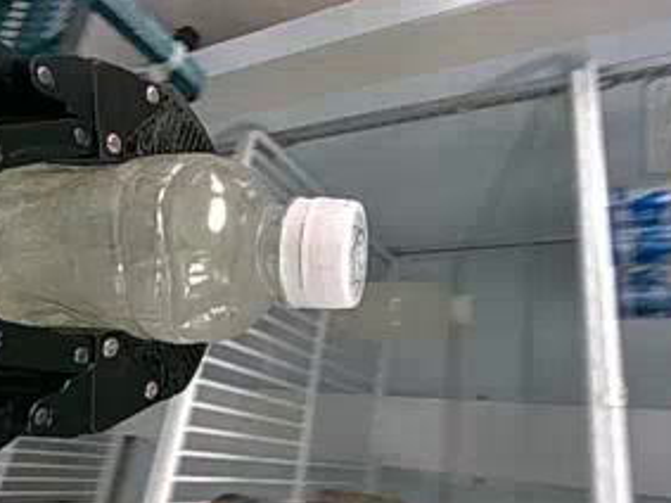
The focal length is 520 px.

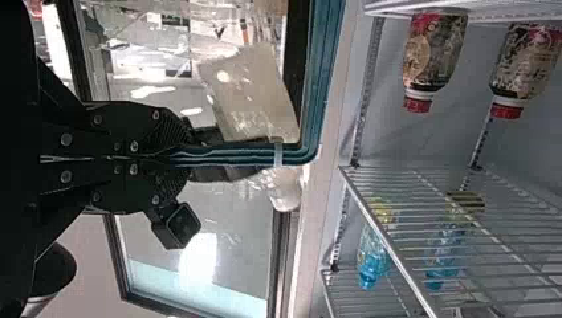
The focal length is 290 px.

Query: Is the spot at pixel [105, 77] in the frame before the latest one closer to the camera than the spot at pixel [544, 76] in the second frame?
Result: Yes
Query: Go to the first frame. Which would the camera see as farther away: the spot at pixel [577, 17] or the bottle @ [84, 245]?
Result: The spot at pixel [577, 17]
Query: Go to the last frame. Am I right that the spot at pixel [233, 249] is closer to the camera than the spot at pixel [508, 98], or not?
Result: No
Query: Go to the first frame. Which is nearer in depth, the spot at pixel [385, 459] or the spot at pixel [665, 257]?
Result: The spot at pixel [665, 257]
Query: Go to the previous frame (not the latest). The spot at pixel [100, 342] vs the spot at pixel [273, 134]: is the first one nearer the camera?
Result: Yes
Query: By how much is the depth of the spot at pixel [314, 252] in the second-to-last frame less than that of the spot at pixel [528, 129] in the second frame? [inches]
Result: 16.6 inches
